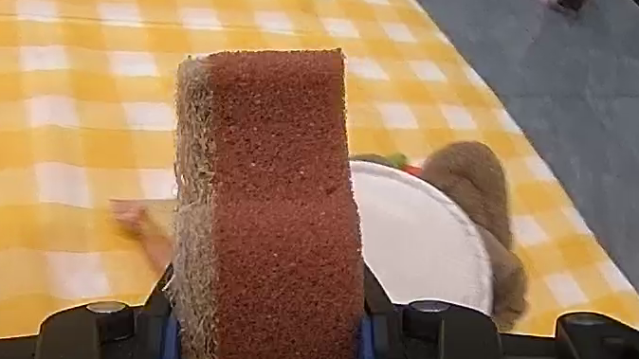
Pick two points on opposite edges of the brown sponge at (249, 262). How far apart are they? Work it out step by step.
True size: about 3.4 cm
Edges: (174, 265), (360, 260)
Size in pixels = sqrt((360 - 174)^2 + (265 - 260)^2) = 186 px
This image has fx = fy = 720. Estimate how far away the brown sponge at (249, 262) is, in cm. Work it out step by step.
Depth = focal length * true size / size in pixels = 720 * 3.4 / 186 = 13.2 cm
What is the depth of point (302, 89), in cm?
13.4
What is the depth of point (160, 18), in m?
0.535
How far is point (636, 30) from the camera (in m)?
1.987
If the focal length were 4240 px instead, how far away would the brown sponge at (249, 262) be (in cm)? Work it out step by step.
Depth = focal length * true size / size in pixels = 4240 * 3.4 / 186 = 77.5 cm
